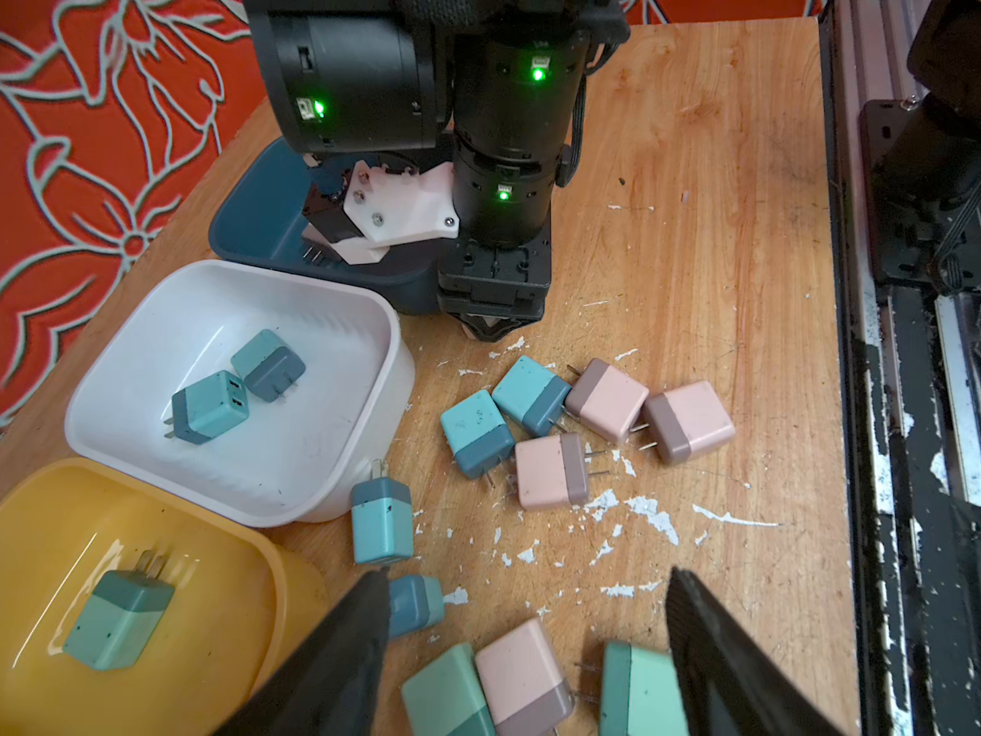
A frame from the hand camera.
How far must you still advance to be level with the yellow tray at <75, 525>, in centimeters? 16.1 cm
need to line the fingers up with the white tray at <279, 471>, which way, left or right? left
How far ahead of the fingertips, in the direction they point, is the white tray at <279, 471>, in centimeters? 19.0 cm
I'm aiming for the yellow tray at <75, 525>: left or right from here? left
Looking at this frame, should the TCP go left to align with the teal plug at <129, 601>? Yes or no? yes
